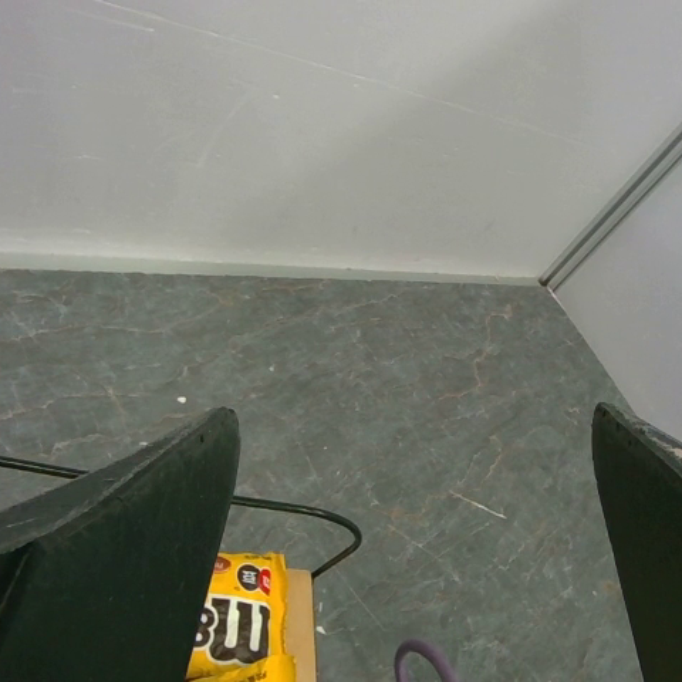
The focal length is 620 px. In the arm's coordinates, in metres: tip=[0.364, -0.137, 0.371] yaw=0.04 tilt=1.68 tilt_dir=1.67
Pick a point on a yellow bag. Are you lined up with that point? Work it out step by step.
Yellow bag: at (240, 624)
Spot straight below the gripper: (222, 653)
Offset right in the image ≈ 0.005 m
Offset up in the image ≈ 0.012 m
Image right, in the arm's axes = (cos(yaw), sin(yaw)) = (cos(0.04), sin(0.04)) = (0.999, 0.040)
Image up, in the arm's axes = (-sin(yaw), cos(yaw)) = (-0.040, 0.999)
Move = offset right · image right + offset up · image up = 0.005 · (0.999, 0.040) + 0.012 · (-0.040, 0.999) = (0.005, 0.012) m
Target = tip + move = (0.364, -0.137) + (0.005, 0.012) = (0.369, -0.125) m
Length of the move = √(0.005² + 0.012²) = 0.013 m
Lined up (within 0.02 m)? 0.013 < 0.02, so yes
